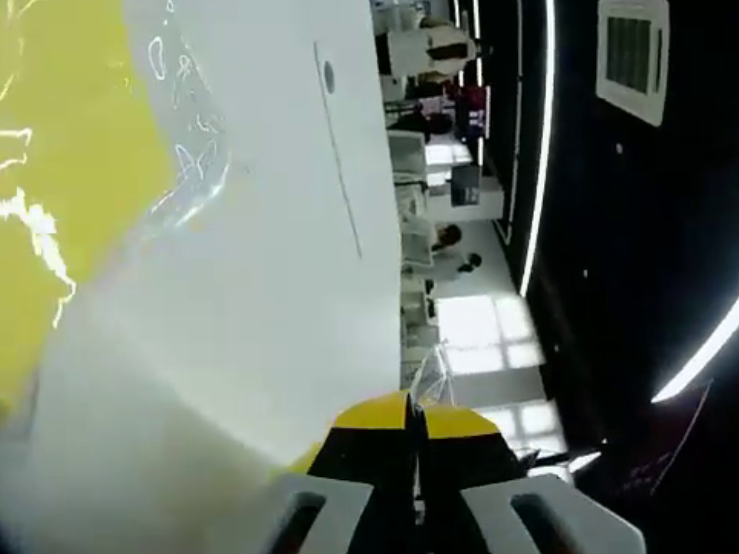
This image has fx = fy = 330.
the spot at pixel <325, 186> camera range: 0.322 m.
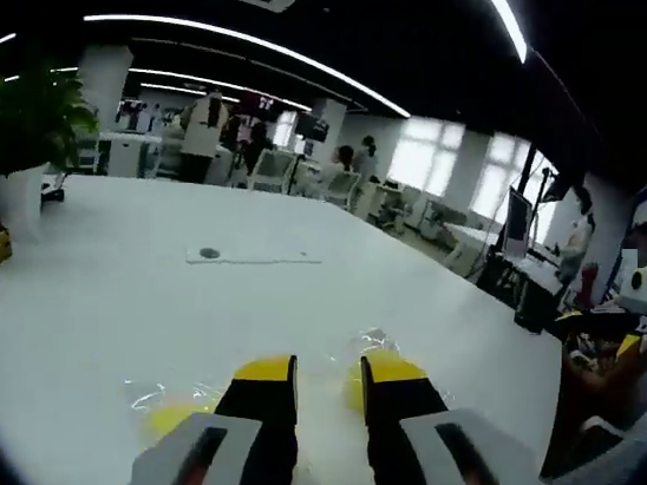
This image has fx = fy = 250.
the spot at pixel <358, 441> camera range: 0.178 m.
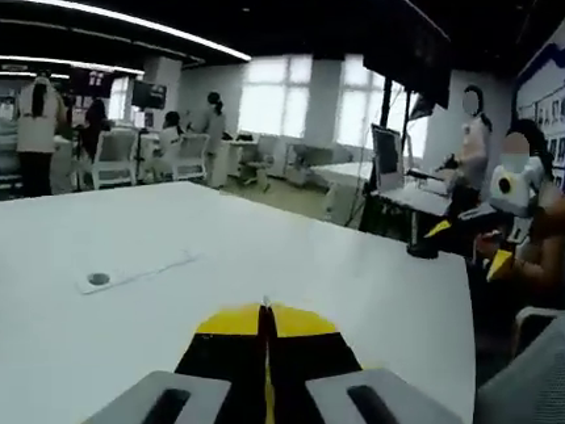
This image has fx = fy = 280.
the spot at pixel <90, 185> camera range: 2.250 m.
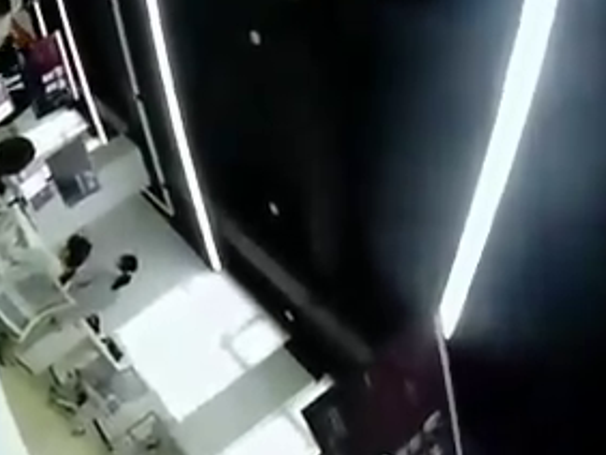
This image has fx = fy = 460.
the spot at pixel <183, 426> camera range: 4.666 m.
